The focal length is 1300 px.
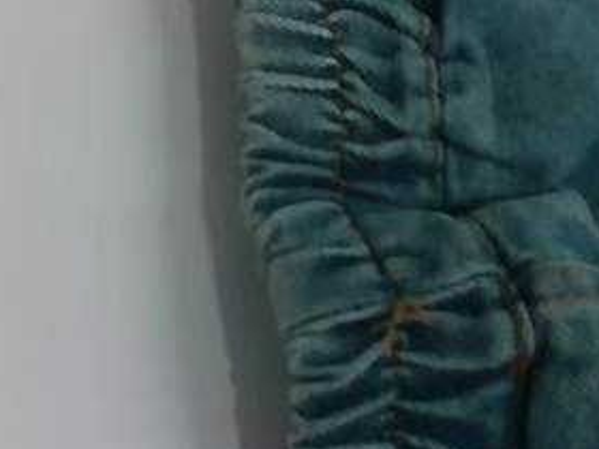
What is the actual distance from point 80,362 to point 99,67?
5.9 cm

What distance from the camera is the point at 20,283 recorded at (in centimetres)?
23.1

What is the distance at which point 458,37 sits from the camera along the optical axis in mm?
280

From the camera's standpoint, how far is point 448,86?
0.899 ft

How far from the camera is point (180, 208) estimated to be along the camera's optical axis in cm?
25.3

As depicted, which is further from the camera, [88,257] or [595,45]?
[595,45]

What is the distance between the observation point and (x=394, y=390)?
0.23 meters

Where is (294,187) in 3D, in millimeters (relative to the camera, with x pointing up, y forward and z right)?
(7, 249, -1)

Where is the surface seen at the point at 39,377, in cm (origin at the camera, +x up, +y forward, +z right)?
(-2.6, 22.7, -4.5)

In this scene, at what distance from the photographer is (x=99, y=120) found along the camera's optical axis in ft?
0.82

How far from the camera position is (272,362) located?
9.92 inches

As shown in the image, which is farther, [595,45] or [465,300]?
[595,45]

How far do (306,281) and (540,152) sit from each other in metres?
0.07

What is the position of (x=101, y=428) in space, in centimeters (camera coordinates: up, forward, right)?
(-3.5, 23.0, -3.4)

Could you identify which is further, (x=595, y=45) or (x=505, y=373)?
(x=595, y=45)

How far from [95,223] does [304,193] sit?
0.130ft

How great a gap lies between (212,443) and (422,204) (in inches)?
2.49

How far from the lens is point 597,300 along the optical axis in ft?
0.81

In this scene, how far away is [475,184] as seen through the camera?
0.885ft

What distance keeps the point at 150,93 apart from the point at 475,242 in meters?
0.07
